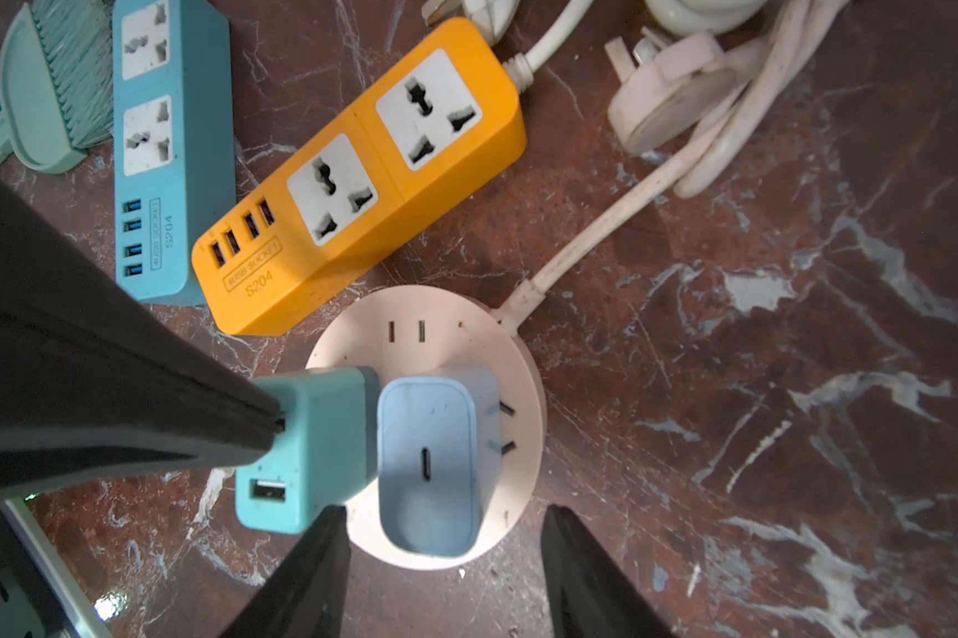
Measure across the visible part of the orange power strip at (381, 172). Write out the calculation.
Real size: about 15.7 cm
Endpoints: (213, 313), (504, 71)
Apparent size = sqrt((504 - 213)^2 + (313 - 71)^2) = 378 px
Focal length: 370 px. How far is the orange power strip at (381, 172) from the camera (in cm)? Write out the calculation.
Depth = focal length * real size / apparent size = 370 * 15.7 / 378 = 15.4 cm
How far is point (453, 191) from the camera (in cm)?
16.0
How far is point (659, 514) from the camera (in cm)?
14.3
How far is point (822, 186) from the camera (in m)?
0.134
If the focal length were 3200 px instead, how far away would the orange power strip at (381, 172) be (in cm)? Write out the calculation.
Depth = focal length * real size / apparent size = 3200 * 15.7 / 378 = 132.9 cm
